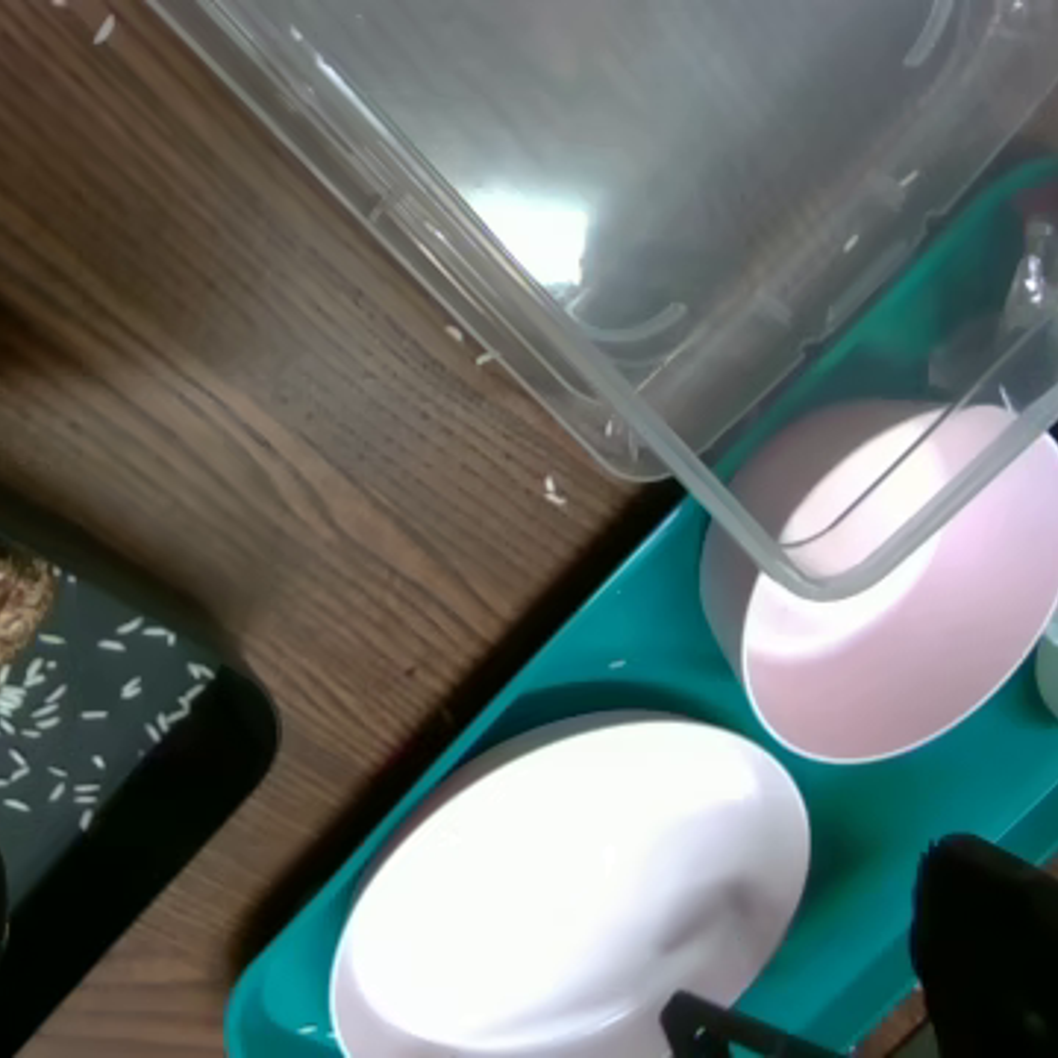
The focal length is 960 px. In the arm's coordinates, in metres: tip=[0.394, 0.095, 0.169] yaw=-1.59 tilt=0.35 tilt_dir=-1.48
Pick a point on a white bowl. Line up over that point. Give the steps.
White bowl: at (586, 886)
Going straight down, the gripper lands at: (228, 400)
Offset right in the image: about 0.115 m
Offset up in the image: about -0.197 m
Image right, in the arm's axes = (cos(yaw), sin(yaw)) = (cos(-1.59), sin(-1.59)) = (-0.019, -1.000)
Image up, in the arm's axes = (-sin(yaw), cos(yaw)) = (1.000, -0.019)
Move = offset right * image right + offset up * image up = 0.115 * (-0.019, -1.000) + (-0.197) * (1.000, -0.019) = (-0.199, -0.111) m
New position = tip + move = (0.394, 0.095) + (-0.199, -0.111) = (0.195, -0.016) m
Length of the move = sqrt((-0.199)^2 + (-0.111)^2) = 0.228 m
Lined up before the move (within 0.02 m)? 0.228 >= 0.02, so no
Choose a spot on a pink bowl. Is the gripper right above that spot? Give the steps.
Pink bowl: at (865, 671)
Going straight down, the gripper lands at: (228, 400)
Offset right in the image: about 0.205 m
Offset up in the image: about -0.107 m
Image right, in the arm's axes = (cos(yaw), sin(yaw)) = (cos(-1.59), sin(-1.59)) = (-0.019, -1.000)
Image up, in the arm's axes = (-sin(yaw), cos(yaw)) = (1.000, -0.019)
Move = offset right * image right + offset up * image up = 0.205 * (-0.019, -1.000) + (-0.107) * (1.000, -0.019) = (-0.111, -0.203) m
New position = tip + move = (0.394, 0.095) + (-0.111, -0.203) = (0.283, -0.108) m
Length of the move = sqrt((-0.111)^2 + (-0.203)^2) = 0.231 m
Lined up (within 0.02 m)? 0.231 >= 0.02, so no
